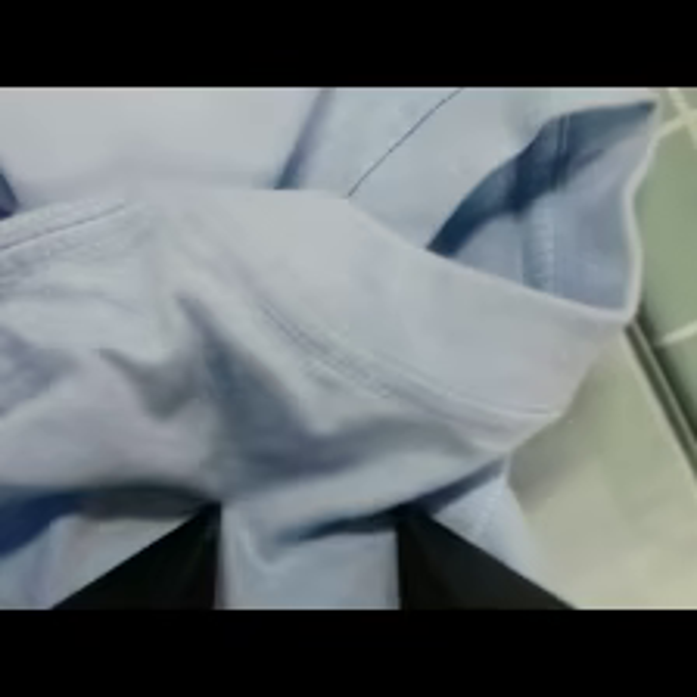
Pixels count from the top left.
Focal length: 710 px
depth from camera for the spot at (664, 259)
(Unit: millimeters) 207 millimeters.
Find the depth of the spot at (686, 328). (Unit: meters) 0.209 meters.
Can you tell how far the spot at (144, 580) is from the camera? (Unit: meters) 0.142 meters.
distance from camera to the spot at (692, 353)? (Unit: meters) 0.208 meters.
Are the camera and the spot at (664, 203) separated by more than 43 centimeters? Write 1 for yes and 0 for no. 0
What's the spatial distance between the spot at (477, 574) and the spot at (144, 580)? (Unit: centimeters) 6.8 centimeters.
